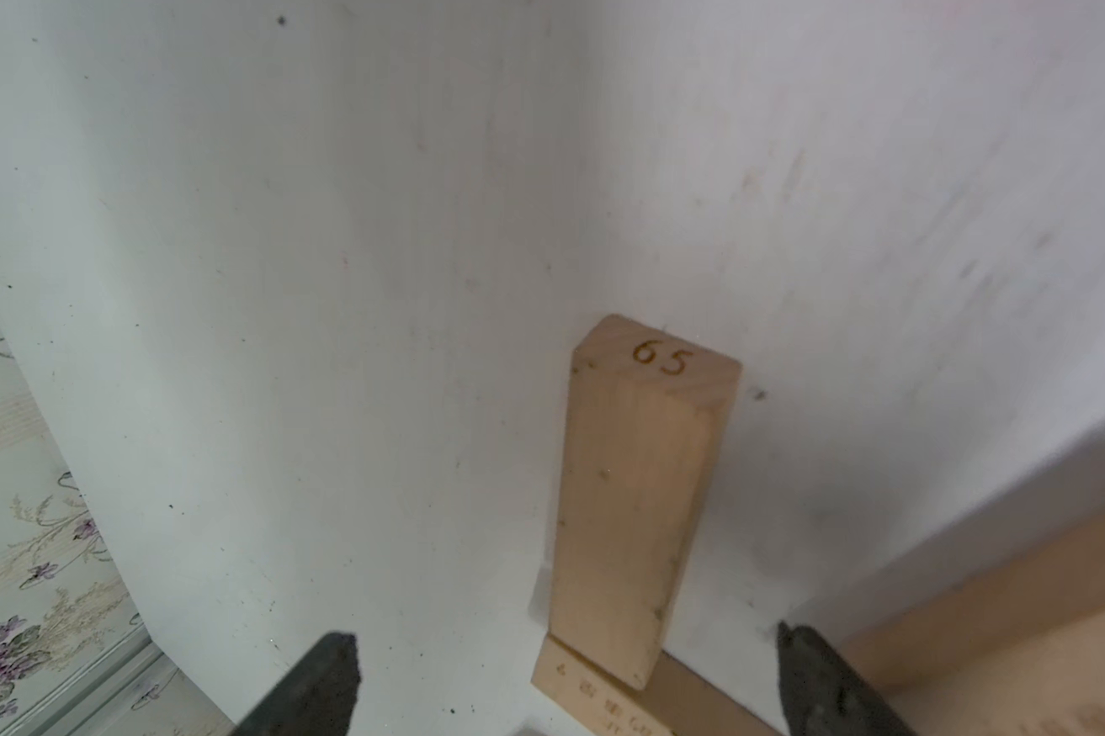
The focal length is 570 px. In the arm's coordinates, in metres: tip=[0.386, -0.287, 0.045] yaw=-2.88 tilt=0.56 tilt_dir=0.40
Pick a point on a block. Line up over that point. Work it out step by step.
Block: pixel (649, 386)
Going straight down, the gripper lands at: (620, 582)
Offset right in the picture ~ 0.002 m
Offset up in the picture ~ 0.044 m
Picture right, in the arm's axes = (cos(yaw), sin(yaw)) = (cos(-2.88), sin(-2.88)) = (-0.966, -0.259)
Picture up, in the arm's axes = (-sin(yaw), cos(yaw)) = (0.259, -0.966)
Move = offset right * picture right + offset up * picture up = 0.002 * (-0.966, -0.259) + 0.044 * (0.259, -0.966) = (0.009, -0.043) m
Goal = tip + move = (0.386, -0.287) + (0.009, -0.043) = (0.395, -0.330) m
Distance to move = sqrt(0.009**2 + (-0.043)**2) = 0.044 m
Lined up already (within 0.02 m)? 0.044 >= 0.02, so no
